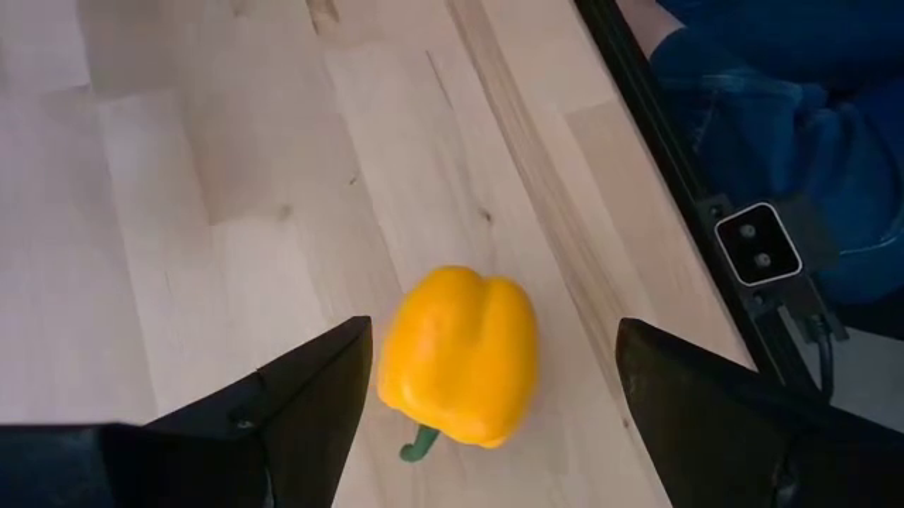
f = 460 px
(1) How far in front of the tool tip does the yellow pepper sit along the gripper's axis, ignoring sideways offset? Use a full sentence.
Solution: In the gripper's forward direction, the gap from the tips to the yellow pepper measures 6.4 cm.
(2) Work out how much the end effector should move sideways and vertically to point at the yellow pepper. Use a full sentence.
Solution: The gripper is lined up with the yellow pepper once it moves 1.0 cm to the left and 5.6 cm down.
